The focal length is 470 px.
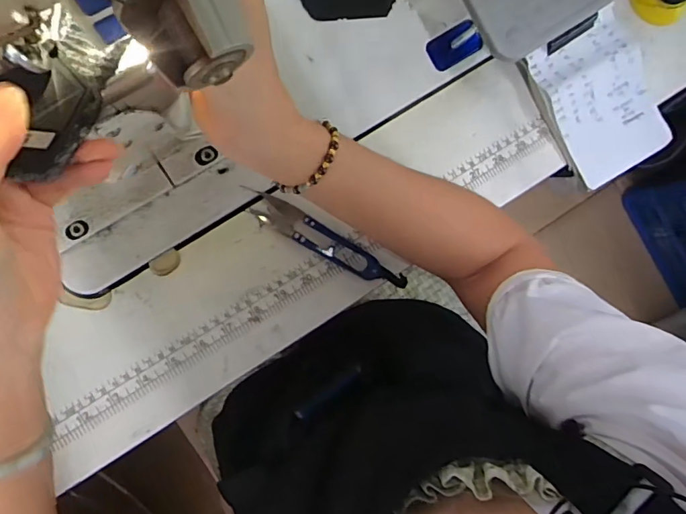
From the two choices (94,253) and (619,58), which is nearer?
(94,253)

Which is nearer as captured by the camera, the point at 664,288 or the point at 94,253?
the point at 94,253

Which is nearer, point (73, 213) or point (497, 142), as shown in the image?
point (73, 213)

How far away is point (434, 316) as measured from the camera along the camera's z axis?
60.3cm

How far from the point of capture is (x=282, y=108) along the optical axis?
0.799 feet

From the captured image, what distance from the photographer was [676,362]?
0.25 m

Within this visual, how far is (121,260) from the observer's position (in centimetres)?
38.1

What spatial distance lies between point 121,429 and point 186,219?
7.04 inches

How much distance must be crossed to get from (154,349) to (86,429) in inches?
3.20

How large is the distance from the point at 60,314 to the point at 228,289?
0.432 feet

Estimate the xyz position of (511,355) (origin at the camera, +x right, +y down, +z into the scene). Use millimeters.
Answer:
(107, 63, 303)

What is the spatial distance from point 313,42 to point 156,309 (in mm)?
259

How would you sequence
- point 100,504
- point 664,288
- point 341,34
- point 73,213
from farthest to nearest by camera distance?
point 664,288 → point 100,504 → point 341,34 → point 73,213

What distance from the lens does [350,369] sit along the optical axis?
0.46 meters

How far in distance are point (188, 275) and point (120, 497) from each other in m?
0.53

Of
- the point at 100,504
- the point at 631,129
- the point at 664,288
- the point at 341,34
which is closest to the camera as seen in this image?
the point at 341,34

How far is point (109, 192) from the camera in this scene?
0.37 metres

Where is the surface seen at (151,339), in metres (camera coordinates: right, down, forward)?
(-0.157, 0.068, 0.388)

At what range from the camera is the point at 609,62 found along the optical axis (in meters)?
0.45

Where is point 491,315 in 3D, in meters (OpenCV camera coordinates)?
(0.102, 0.040, 0.326)

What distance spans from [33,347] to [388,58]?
353 mm

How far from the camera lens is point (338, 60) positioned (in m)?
0.41

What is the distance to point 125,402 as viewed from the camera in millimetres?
383
